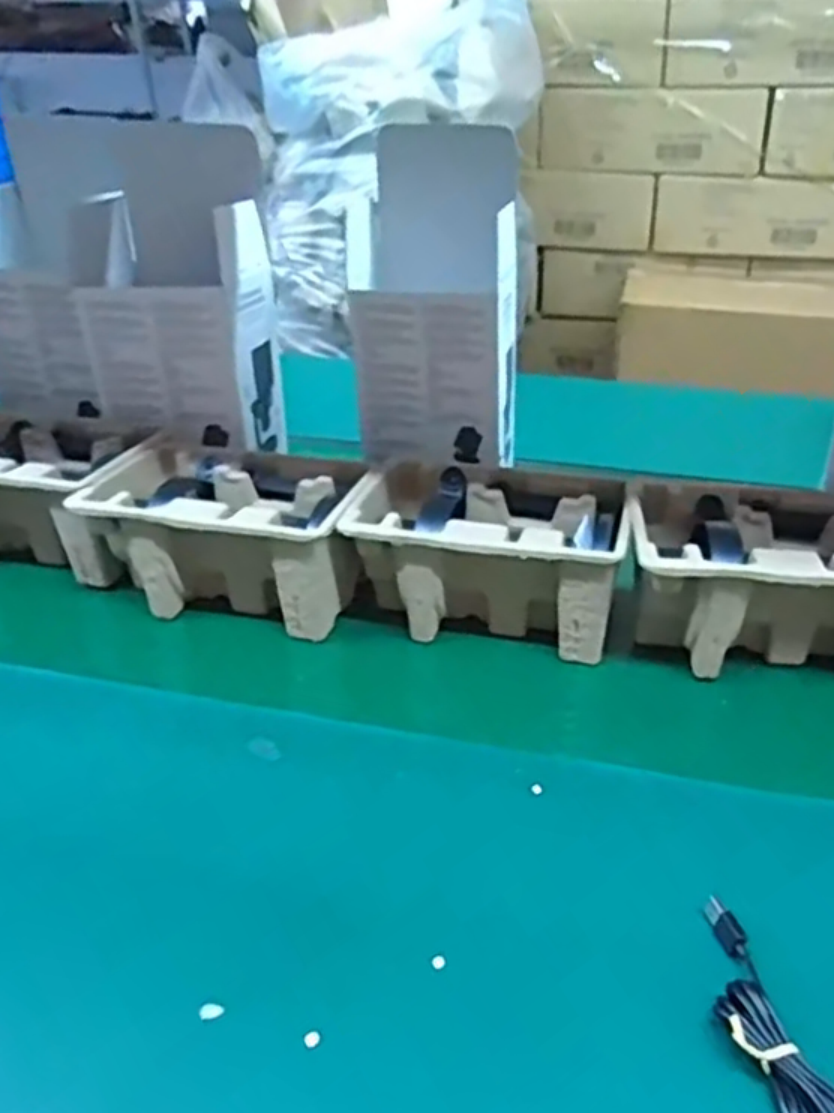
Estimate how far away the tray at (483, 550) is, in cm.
72.5
